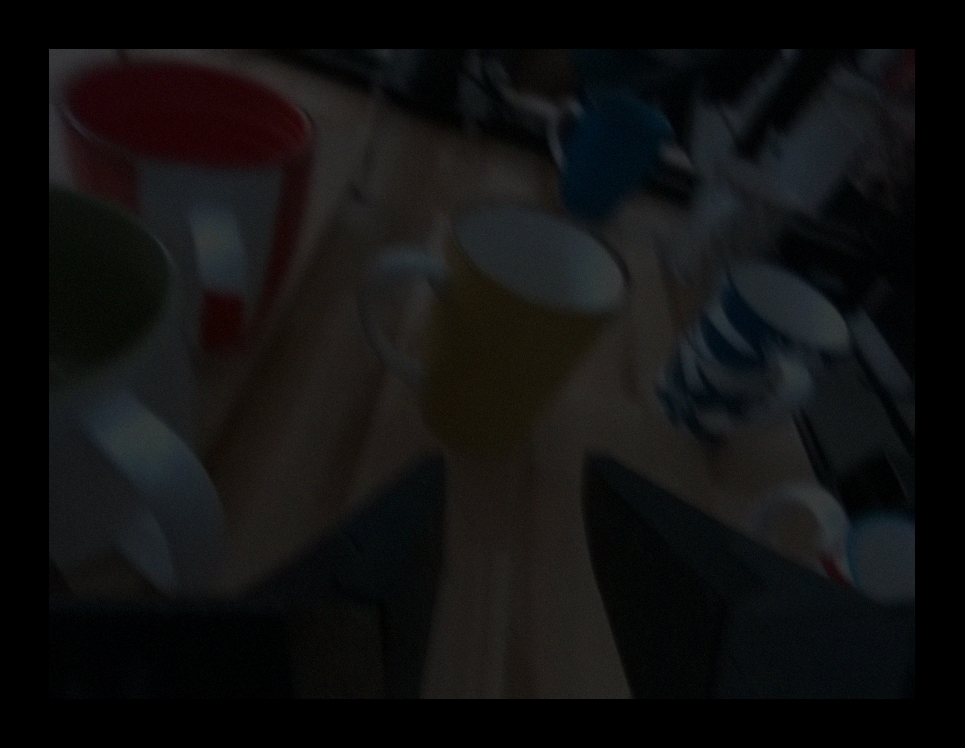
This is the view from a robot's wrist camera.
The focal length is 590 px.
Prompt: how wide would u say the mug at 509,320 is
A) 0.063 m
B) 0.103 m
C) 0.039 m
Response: B

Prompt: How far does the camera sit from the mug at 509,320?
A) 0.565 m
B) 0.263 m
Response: B

